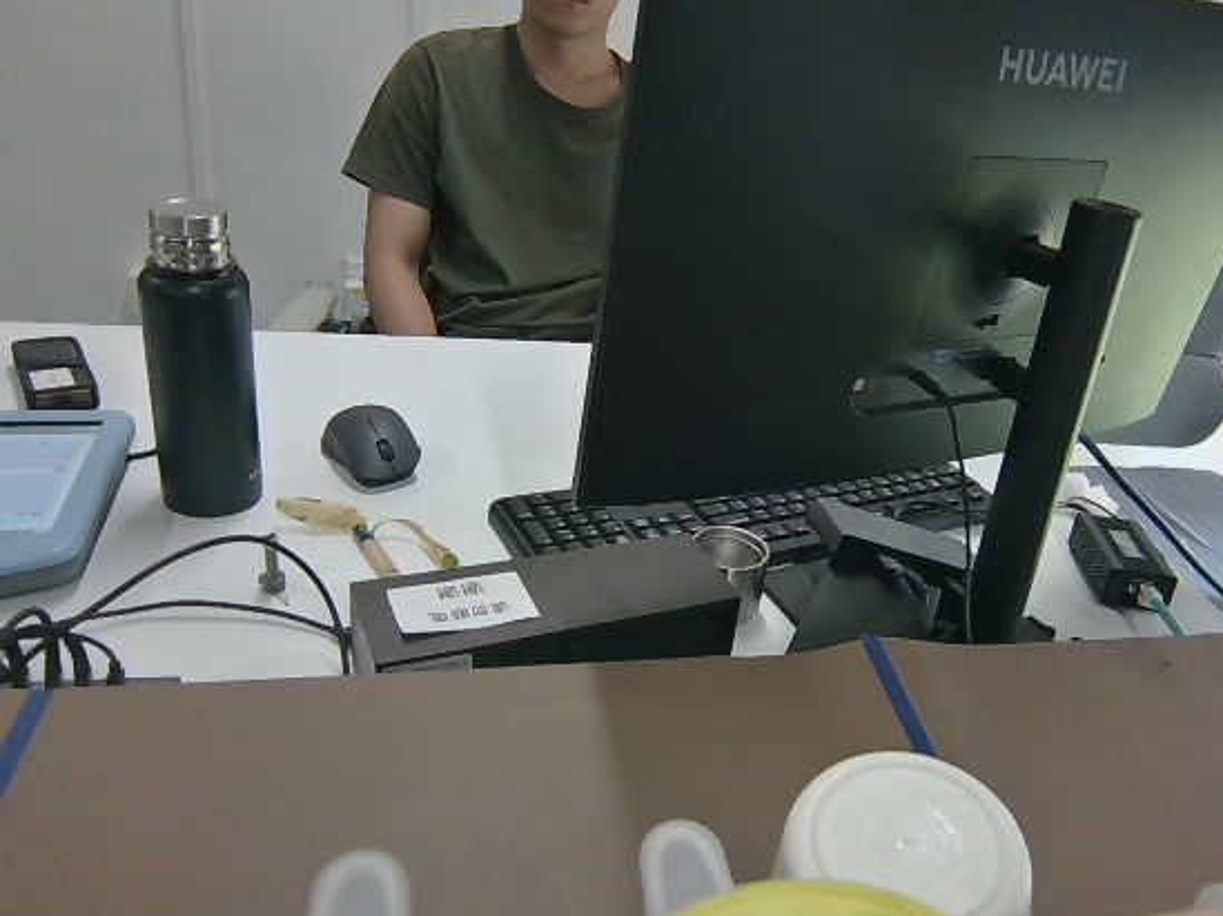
> which way does the black monitor move in the image to get to the cup, up or down?
down
> Which way across the photo must the dark bottle be dragged so that it reaches the cup? Answer right or left.
right
> Which way must the dark bottle move to reach the black box at (640,598), left or right?
right
> Which way across the photo must the black monitor be dragged so that it reaches the black box at (640,598)? Answer right or left.
left
> For the black box at (640,598) to reach the dark bottle, which vertical direction in the image does it need to move?
up
